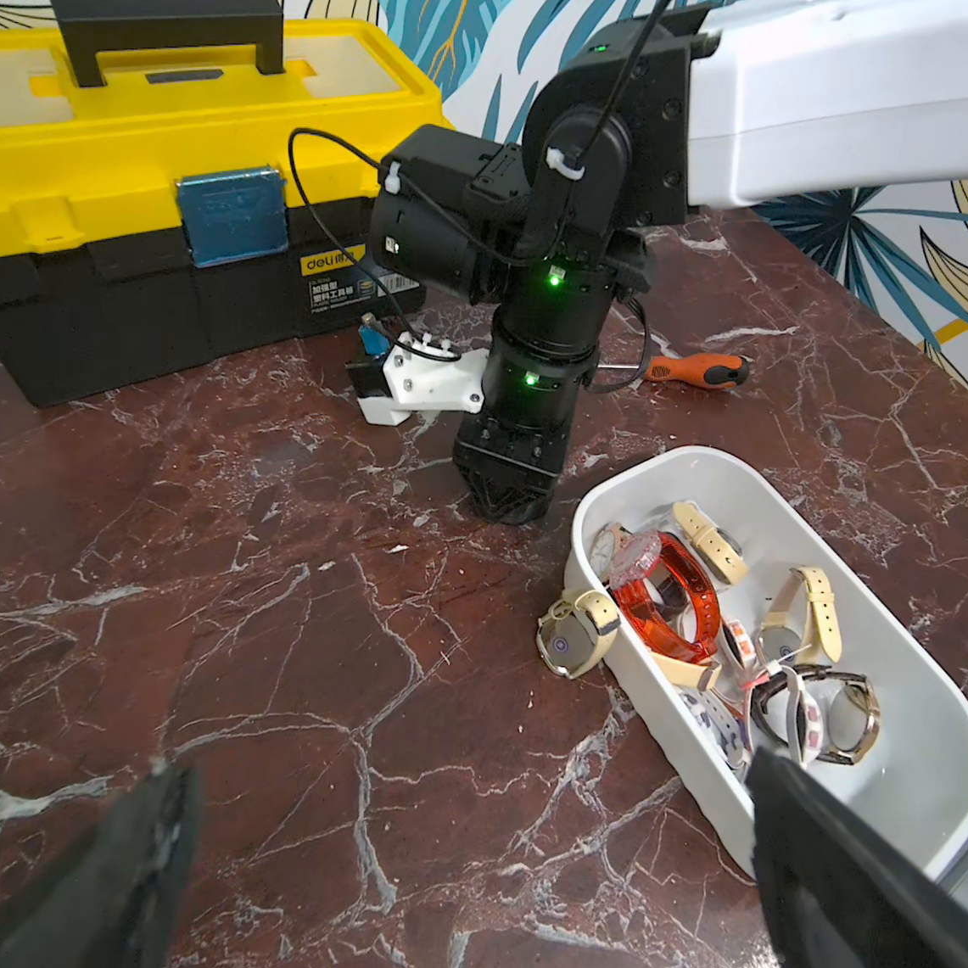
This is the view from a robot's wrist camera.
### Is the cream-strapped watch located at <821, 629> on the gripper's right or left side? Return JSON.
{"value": "right"}

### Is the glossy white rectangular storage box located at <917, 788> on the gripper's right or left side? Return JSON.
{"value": "right"}

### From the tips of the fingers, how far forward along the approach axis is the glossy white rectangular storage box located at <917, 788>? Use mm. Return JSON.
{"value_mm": 159}

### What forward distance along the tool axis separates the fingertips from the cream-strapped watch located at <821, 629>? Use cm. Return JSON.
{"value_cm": 21.1}

